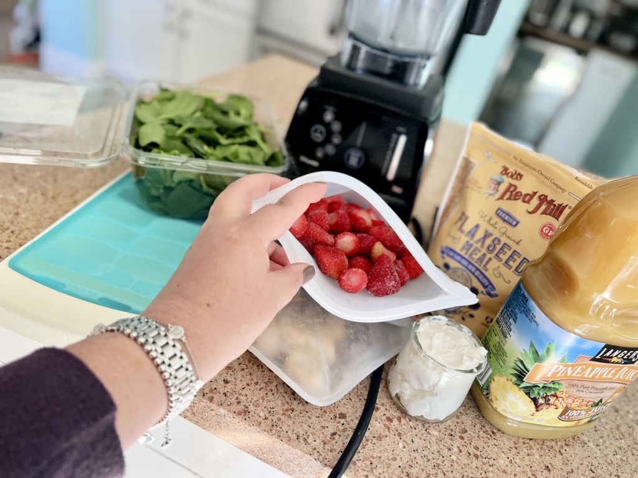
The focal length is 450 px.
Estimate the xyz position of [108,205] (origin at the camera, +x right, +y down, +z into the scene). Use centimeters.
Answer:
(-35, -6, 75)

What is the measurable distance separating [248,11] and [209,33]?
31 centimetres

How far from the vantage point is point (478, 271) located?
646mm

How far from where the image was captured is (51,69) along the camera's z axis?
289 cm

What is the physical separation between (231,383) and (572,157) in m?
3.18

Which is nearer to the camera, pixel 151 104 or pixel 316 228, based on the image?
pixel 316 228

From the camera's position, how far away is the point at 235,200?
497 millimetres

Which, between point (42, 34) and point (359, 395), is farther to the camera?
point (42, 34)

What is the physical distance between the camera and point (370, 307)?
0.56 m

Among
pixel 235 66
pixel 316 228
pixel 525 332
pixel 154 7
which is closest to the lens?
pixel 525 332

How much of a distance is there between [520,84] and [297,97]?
2.16 m

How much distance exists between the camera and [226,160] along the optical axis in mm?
753

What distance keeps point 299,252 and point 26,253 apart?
384mm

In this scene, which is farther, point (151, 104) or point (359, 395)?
point (151, 104)

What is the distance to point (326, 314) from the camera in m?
0.60

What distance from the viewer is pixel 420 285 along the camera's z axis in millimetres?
593

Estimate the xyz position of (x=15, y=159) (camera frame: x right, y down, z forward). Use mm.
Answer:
(-437, -115, 651)

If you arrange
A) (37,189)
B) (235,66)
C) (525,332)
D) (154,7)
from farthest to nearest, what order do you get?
1. (235,66)
2. (154,7)
3. (37,189)
4. (525,332)

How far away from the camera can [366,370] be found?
0.56 meters

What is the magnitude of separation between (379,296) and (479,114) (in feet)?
8.63

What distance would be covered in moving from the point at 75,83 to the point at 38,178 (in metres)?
0.22

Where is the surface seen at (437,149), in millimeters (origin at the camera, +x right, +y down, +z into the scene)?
(328, -247, 1250)

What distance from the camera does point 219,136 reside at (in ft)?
2.56
